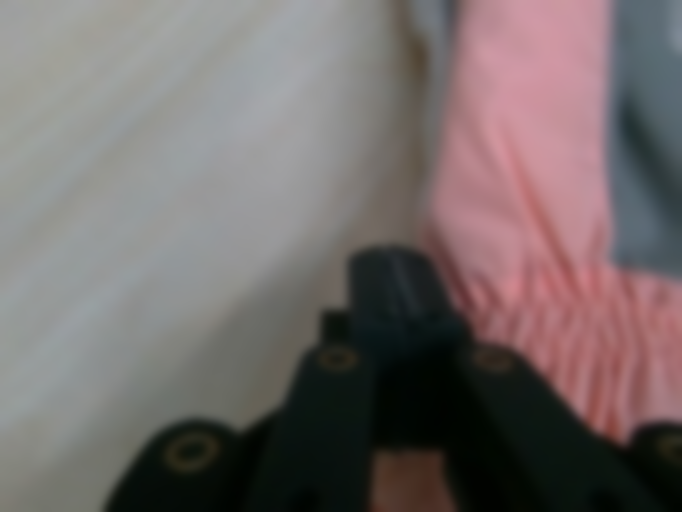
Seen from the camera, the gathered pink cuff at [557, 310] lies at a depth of 12.1 centimeters.
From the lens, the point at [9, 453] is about 11.0 centimeters away.
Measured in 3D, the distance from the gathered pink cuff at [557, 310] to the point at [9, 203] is 14.7 centimeters.
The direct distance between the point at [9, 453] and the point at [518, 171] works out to 14.6 centimeters.
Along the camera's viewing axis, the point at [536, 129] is 13.0 centimeters out.
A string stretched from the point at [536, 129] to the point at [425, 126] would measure 3.1 centimeters.
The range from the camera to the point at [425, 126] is 13.8 centimeters.
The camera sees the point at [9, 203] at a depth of 12.2 centimeters.
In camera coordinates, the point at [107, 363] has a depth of 11.7 centimeters.
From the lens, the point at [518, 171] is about 12.6 centimeters away.
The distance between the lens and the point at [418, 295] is 8.7 centimeters.
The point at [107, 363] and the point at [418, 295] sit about 8.2 centimeters from each other.
